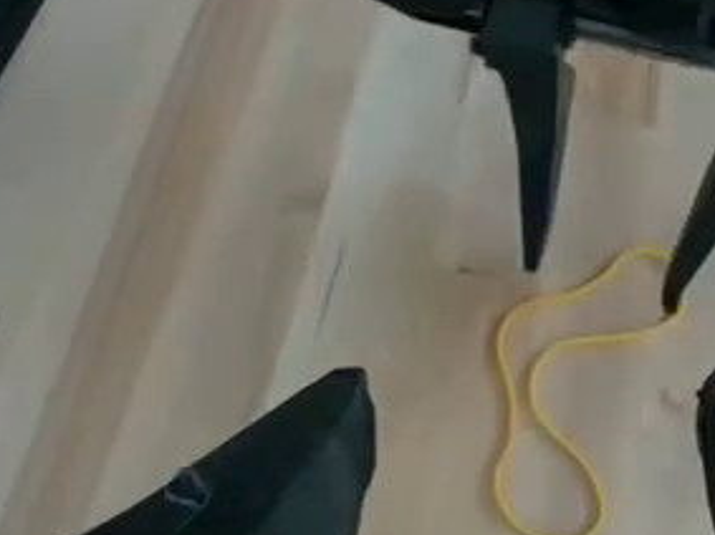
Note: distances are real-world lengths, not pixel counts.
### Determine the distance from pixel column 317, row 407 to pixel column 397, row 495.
19.8 centimeters

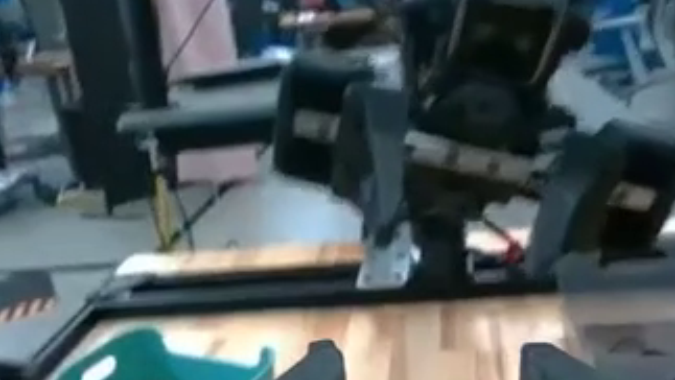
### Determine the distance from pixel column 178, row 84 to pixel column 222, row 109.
24.8 centimeters

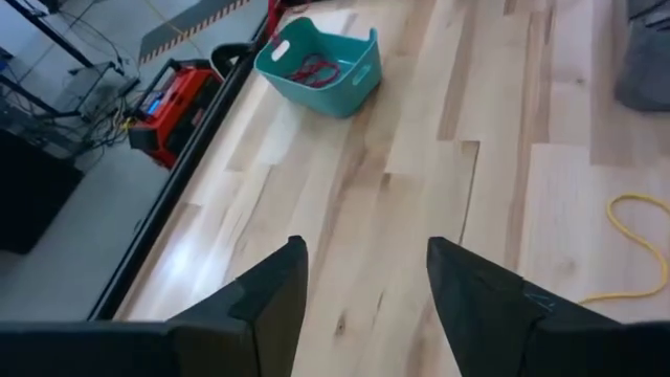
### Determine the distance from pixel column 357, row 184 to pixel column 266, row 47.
23.4 centimeters

